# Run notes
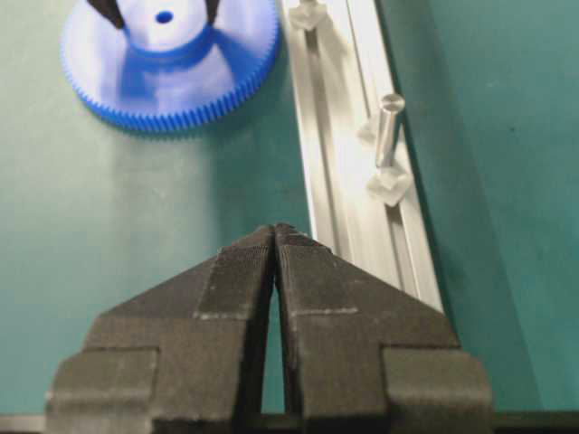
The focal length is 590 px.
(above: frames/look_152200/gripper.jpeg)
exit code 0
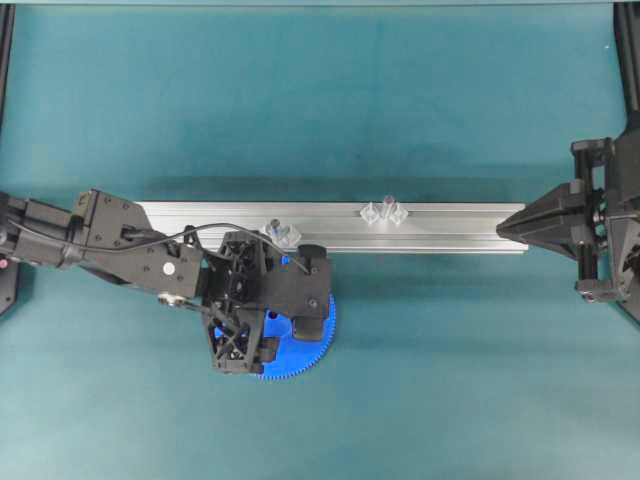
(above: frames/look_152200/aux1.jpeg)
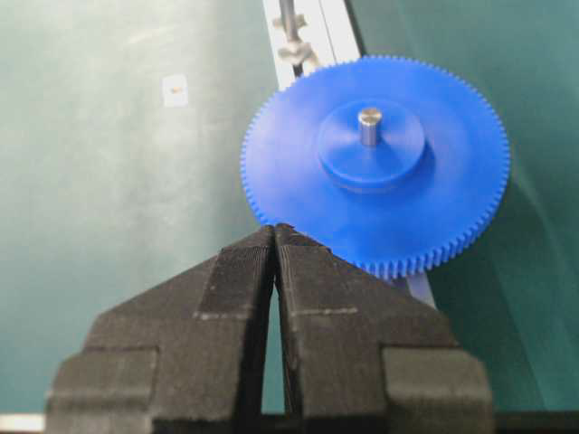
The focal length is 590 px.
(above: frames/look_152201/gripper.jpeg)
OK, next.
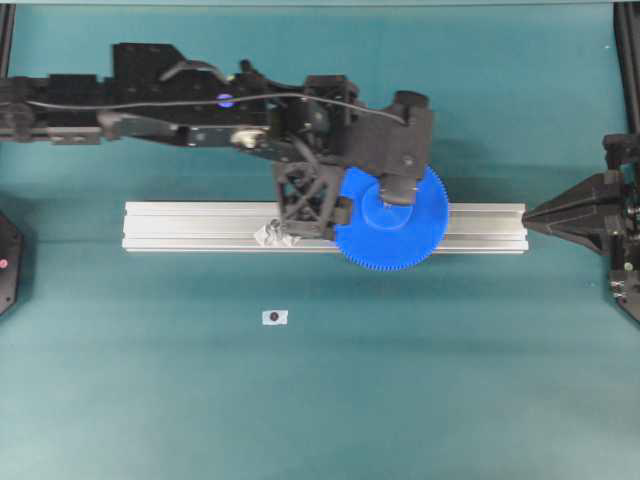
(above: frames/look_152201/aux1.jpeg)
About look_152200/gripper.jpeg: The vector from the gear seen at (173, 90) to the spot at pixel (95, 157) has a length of 64 millimetres.
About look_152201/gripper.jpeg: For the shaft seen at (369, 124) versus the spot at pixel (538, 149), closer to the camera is the shaft seen at (369, 124).
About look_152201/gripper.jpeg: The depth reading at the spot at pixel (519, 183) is 361 millimetres.
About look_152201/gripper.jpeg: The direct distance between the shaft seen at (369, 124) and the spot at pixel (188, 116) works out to 175 millimetres.
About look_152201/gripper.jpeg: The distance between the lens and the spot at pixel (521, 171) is 365 millimetres.
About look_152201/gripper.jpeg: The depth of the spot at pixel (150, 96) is 442 millimetres.
